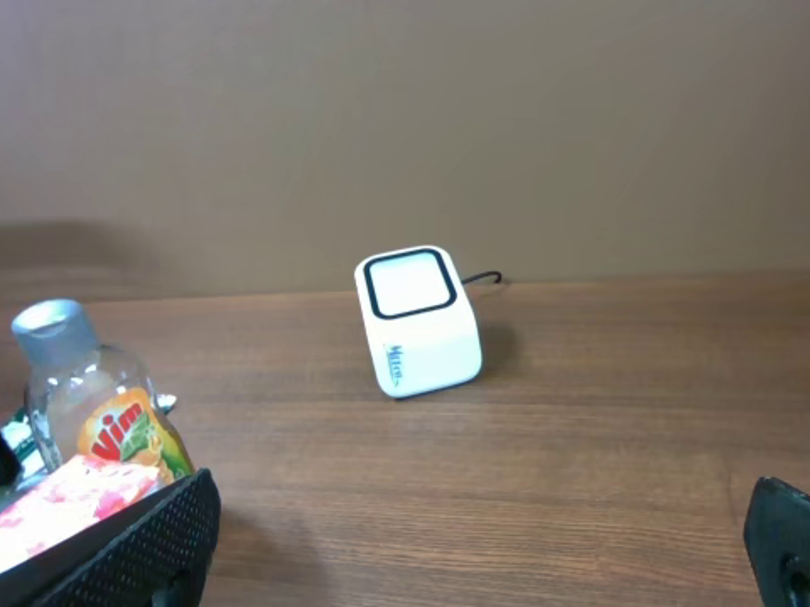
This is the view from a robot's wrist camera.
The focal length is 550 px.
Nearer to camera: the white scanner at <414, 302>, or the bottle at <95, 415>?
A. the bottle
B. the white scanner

A. the bottle

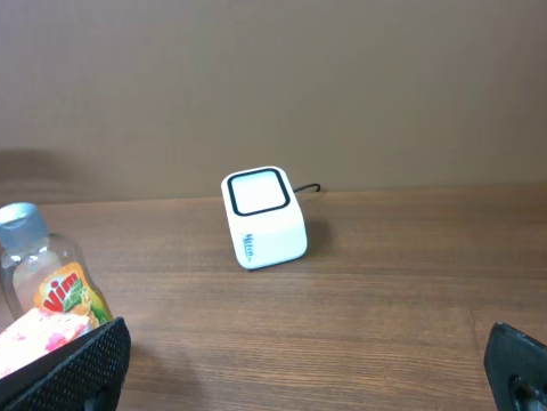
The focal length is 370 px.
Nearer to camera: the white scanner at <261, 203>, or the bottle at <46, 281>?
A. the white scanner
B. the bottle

B. the bottle

